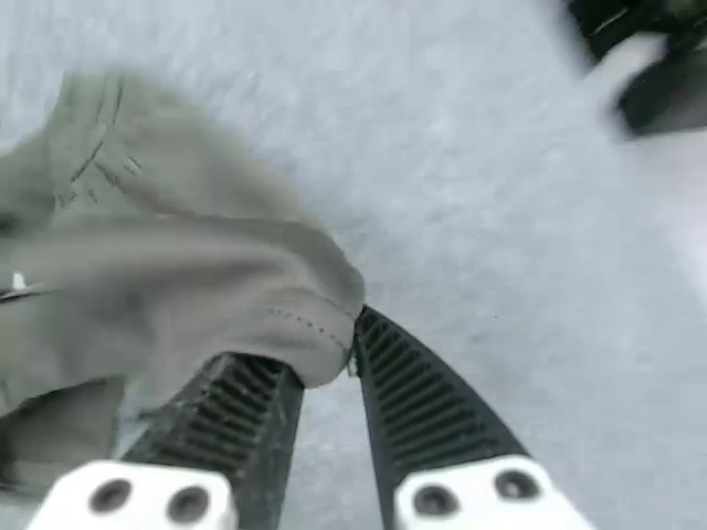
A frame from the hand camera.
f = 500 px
further back: pixel (400,510) or pixel (251,380): Pixel (251,380).
range to pixel (493,99): 13.4 inches.
which farther pixel (240,64) or pixel (583,290): Pixel (583,290).
pixel (546,116) z distance from camera: 14.0 inches.
pixel (464,433) depth (from camera): 3.5 inches.
Distance (pixel (464,433), pixel (493,99)): 11.7 inches.
